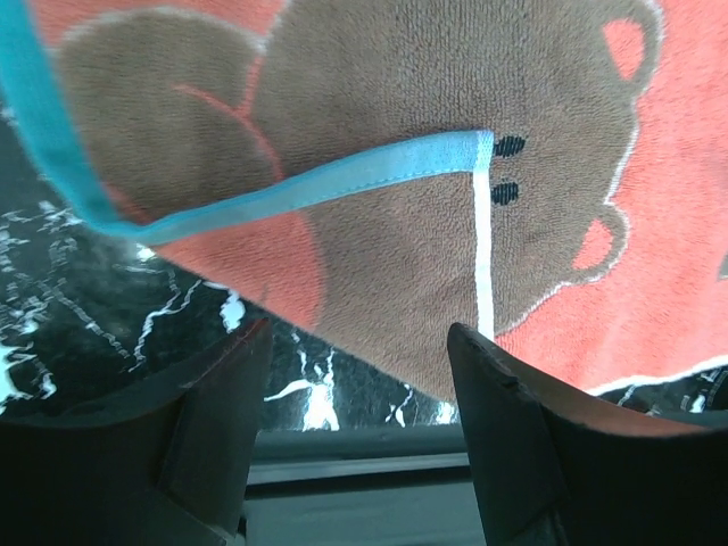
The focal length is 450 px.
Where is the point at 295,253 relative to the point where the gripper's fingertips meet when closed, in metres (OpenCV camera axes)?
(-0.025, -0.028, 0.019)

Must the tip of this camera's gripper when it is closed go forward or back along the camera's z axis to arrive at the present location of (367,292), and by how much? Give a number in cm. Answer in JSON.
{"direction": "forward", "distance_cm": 3.3}

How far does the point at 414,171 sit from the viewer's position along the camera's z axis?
16.2 centimetres

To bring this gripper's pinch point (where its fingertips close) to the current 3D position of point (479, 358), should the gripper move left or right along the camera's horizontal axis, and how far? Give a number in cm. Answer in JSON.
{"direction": "right", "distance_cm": 3.1}

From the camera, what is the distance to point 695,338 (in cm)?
23.1

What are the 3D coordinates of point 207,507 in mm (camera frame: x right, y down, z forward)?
(-33, 48, 92)

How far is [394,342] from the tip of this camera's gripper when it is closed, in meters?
0.051

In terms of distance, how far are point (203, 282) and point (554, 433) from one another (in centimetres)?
13.4

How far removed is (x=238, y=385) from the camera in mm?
111

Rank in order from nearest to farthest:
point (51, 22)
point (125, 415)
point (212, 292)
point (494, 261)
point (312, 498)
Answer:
point (125, 415), point (51, 22), point (212, 292), point (494, 261), point (312, 498)

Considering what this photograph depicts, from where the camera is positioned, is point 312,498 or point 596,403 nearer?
point 596,403

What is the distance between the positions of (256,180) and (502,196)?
95 millimetres

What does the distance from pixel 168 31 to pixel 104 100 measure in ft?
0.095

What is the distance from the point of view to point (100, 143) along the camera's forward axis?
0.138m

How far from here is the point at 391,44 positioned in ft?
0.472

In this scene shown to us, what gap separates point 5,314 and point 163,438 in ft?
0.417

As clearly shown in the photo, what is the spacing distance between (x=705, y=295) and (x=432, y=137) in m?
0.171

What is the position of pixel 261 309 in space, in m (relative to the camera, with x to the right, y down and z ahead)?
(-0.041, 0.013, 0.176)

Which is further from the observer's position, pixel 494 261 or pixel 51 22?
pixel 494 261

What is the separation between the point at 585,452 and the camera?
0.060 m

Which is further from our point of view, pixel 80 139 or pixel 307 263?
pixel 307 263

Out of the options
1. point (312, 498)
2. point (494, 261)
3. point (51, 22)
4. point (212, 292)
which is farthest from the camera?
point (312, 498)

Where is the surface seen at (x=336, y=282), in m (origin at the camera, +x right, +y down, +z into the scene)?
(-0.012, 0.002, 0.178)

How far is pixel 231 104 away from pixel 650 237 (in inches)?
7.30

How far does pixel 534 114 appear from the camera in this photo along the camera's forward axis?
164 millimetres

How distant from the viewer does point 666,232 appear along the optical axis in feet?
0.656

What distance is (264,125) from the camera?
0.481 feet
